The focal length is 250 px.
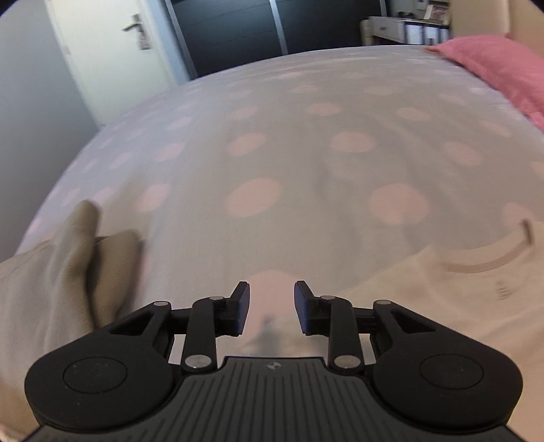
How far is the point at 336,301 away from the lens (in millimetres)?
98

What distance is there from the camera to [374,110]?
16.70 inches

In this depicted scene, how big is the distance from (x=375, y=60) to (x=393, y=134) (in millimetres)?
579

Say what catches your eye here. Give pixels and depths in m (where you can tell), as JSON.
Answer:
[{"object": "cream T-shirt", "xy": [442, 299], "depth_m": 0.170}, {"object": "beige folded garment", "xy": [51, 289]}]

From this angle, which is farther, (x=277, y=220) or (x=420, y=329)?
(x=277, y=220)

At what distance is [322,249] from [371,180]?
0.120 m

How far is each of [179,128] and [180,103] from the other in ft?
0.804

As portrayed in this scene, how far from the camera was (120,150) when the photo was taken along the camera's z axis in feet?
1.868

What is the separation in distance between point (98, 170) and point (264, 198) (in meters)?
0.509

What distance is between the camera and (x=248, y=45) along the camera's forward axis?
1601mm

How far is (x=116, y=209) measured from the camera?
14.57 inches

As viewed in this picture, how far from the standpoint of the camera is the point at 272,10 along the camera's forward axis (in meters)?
1.401

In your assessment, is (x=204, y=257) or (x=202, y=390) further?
(x=204, y=257)

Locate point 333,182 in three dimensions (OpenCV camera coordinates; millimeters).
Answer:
(76, -51, 301)

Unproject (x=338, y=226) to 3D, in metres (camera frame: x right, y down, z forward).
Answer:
(0.068, 0.003, 0.254)

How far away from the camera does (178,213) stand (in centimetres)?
32.0

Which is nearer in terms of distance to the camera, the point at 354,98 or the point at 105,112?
the point at 354,98

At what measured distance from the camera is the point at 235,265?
0.245 m
